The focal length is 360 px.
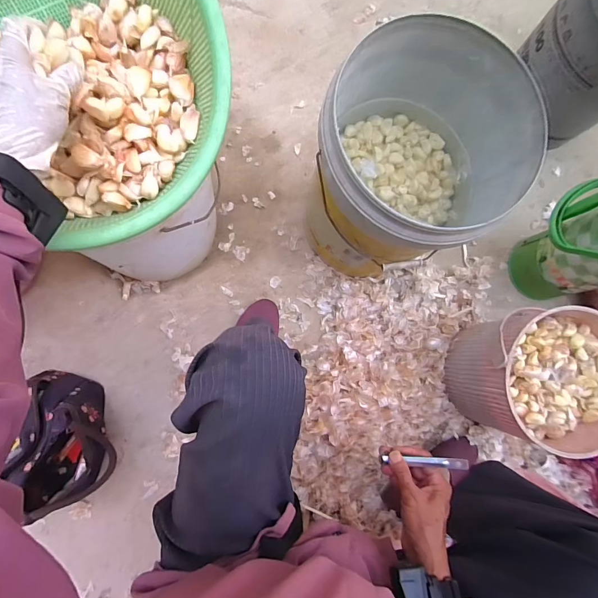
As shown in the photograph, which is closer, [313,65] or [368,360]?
[368,360]

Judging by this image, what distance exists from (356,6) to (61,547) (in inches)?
54.35

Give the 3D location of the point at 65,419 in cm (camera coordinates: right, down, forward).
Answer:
(-38.5, 20.2, 56.4)

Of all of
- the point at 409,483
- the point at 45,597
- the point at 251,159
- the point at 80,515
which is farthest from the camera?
the point at 251,159

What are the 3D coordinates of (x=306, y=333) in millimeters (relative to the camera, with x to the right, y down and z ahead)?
(14, 83, 801)

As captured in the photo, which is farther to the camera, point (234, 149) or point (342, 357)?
point (234, 149)

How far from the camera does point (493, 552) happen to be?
1.275 ft

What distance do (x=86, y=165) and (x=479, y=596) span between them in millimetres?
658

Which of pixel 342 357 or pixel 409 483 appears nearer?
pixel 409 483

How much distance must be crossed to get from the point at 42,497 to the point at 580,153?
1525 mm

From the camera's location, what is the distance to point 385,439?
736 millimetres

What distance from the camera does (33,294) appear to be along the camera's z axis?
73.6 centimetres

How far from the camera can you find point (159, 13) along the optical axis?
0.46 metres

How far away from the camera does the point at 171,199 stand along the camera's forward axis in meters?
0.42

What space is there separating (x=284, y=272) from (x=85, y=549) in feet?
2.31

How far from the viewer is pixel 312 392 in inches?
29.37

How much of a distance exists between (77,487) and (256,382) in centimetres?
54.7

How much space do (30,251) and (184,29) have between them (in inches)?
12.74

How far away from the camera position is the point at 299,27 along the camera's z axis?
91.6cm

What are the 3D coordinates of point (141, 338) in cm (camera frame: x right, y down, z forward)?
(-33.5, 9.0, 74.5)

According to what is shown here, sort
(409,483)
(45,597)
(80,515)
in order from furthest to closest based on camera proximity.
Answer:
(80,515) → (409,483) → (45,597)

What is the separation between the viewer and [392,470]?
44.7cm

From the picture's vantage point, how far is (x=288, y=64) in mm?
896
